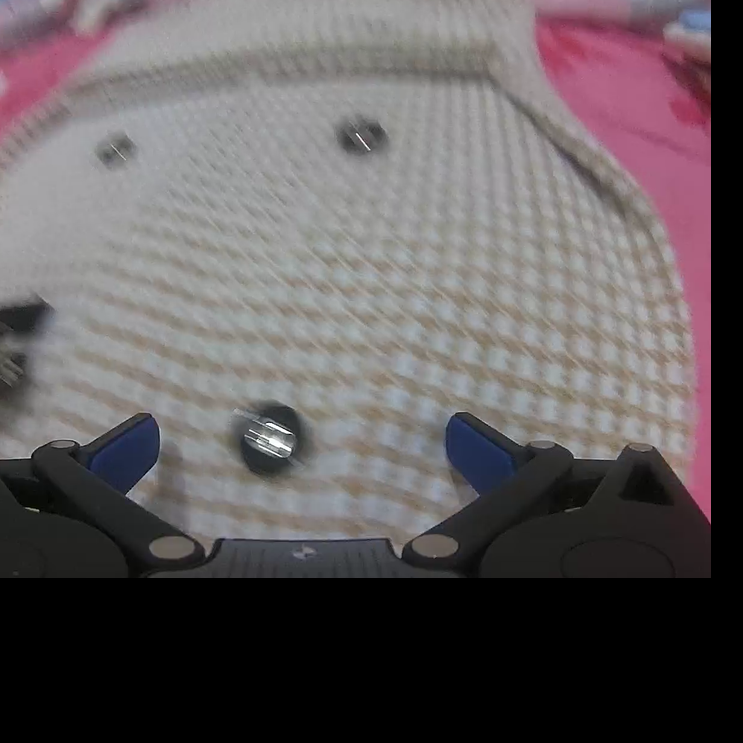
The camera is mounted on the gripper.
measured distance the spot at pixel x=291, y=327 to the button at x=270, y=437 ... 4.8 cm
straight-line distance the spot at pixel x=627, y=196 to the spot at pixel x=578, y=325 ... 8.8 cm
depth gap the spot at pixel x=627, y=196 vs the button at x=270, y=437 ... 5.2 cm
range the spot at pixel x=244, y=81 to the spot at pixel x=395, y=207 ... 17.1 cm
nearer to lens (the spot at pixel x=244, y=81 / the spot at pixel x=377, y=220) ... the spot at pixel x=377, y=220
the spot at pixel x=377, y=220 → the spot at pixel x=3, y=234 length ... 25.5 cm
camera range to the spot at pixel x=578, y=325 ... 17.2 cm
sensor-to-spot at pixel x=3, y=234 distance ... 24.4 cm
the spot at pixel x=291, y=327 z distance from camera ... 18.4 cm
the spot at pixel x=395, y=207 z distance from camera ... 21.8 cm
